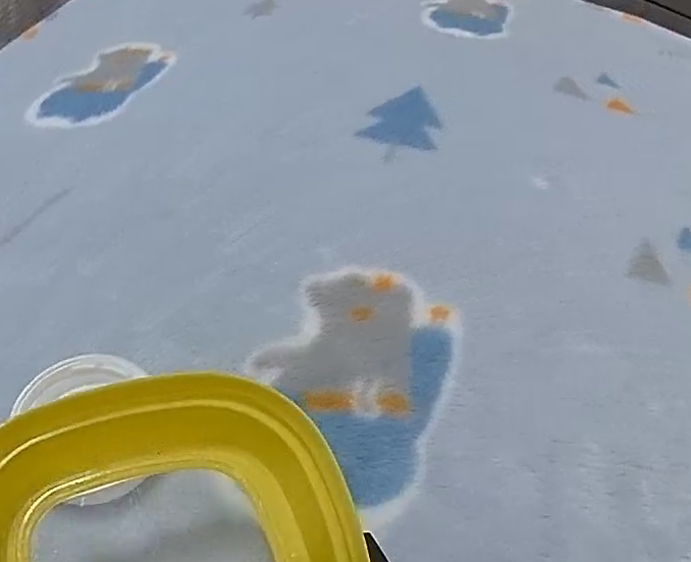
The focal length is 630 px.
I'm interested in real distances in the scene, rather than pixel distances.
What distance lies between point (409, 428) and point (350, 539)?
0.062m

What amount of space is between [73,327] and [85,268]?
2.6 centimetres

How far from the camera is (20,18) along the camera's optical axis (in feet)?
1.990

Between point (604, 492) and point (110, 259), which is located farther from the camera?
point (110, 259)

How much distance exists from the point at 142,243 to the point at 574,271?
148 millimetres

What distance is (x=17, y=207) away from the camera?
215mm

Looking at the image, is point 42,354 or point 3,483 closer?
point 3,483

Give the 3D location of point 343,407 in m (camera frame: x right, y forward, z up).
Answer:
(0.000, 0.163, -0.033)

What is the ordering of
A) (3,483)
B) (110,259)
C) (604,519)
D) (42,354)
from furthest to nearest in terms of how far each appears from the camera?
(110,259)
(42,354)
(604,519)
(3,483)

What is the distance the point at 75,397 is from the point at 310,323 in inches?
3.50

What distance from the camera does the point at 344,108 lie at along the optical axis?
0.270m

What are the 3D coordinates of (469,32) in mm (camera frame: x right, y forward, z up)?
(80, 346, 145)

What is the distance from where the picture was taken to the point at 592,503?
0.148 metres

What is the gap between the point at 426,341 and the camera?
181mm

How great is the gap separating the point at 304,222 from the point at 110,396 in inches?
4.71

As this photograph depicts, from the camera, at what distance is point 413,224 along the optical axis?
21.7 cm

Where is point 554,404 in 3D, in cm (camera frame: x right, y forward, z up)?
(6.1, 16.9, -3.2)

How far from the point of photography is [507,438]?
0.526 ft

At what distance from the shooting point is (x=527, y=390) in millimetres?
172

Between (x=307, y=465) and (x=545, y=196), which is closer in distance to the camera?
(x=307, y=465)

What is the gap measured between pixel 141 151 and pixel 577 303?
174mm

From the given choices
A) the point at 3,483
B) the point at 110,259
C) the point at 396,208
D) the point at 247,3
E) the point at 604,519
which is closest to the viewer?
the point at 3,483

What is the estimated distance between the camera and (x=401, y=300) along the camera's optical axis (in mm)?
191
